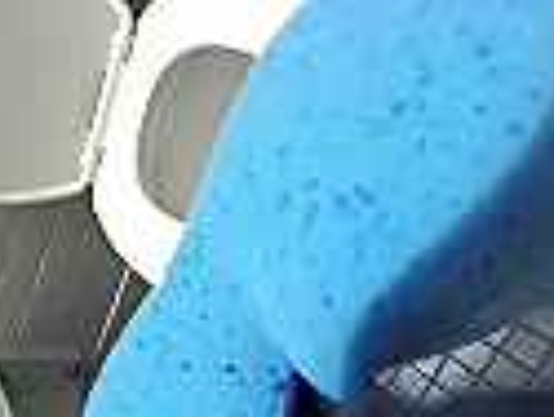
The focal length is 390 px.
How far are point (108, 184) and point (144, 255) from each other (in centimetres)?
15.3

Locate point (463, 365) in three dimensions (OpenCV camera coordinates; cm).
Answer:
(29.0, 24.6, 61.6)

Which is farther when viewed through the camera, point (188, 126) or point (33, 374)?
point (33, 374)

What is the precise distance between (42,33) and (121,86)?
0.12 metres

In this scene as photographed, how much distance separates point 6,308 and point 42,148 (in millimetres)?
536

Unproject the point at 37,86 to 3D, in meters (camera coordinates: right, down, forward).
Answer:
(-0.331, -0.169, 0.516)

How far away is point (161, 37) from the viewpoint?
1.690 ft

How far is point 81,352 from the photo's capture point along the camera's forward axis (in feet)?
3.46

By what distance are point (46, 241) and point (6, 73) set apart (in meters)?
0.47

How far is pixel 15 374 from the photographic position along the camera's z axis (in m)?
0.92

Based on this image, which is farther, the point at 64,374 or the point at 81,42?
the point at 64,374

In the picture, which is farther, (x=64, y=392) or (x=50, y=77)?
(x=64, y=392)

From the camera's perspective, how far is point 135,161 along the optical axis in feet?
1.74

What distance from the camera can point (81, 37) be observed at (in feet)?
1.73

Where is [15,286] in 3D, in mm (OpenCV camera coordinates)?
(-598, 178, 847)

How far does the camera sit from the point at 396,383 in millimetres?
672

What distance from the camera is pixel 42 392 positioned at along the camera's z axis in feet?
3.23

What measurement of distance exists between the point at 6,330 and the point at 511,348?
1.03 meters

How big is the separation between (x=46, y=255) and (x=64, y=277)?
0.272 ft

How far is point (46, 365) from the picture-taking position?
0.97 m

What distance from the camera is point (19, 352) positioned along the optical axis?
913 millimetres
